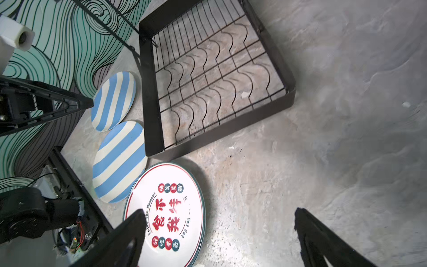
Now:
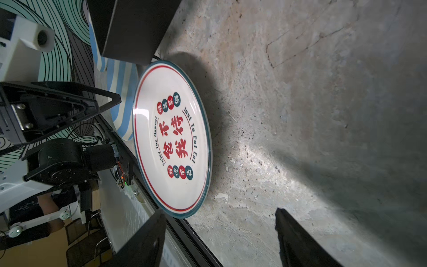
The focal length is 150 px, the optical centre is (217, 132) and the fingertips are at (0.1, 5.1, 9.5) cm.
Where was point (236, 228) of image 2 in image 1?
out of view
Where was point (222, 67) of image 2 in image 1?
[216, 182]
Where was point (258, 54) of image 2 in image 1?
[236, 186]
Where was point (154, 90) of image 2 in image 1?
[161, 175]
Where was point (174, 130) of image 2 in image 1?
[170, 208]
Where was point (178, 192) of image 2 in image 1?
[159, 261]
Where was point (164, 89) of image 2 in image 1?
[171, 178]
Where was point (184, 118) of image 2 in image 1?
[183, 203]
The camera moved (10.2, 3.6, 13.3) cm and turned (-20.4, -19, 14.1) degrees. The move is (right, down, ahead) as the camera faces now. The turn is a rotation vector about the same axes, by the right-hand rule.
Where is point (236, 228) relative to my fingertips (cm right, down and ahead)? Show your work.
Match in image 1: out of view, so can't triangulate
Depth by eye ~ 16.6 cm
Right of the camera ~ 2.1 cm
Down from the camera ~ 9.9 cm
From the fingertips = (right, down, depth) - fingertips = (2.1, 9.9, 16.6) - (0.1, 5.1, 9.5) = (2.0, 4.8, 7.1) cm
Between the fingers? no
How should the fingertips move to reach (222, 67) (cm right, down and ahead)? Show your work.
Match in image 1: (216, 182)
Lens distortion: small, but non-square pixels can throw off triangulation
Depth by eye ~ 15.8 cm
Right of the camera ~ 0.5 cm
Down from the camera ~ -6.3 cm
From the fingertips = (right, down, depth) - fingertips = (0.5, -6.3, 15.8) - (0.1, 5.1, 9.5) = (0.4, -11.4, 6.3) cm
Between the fingers? no
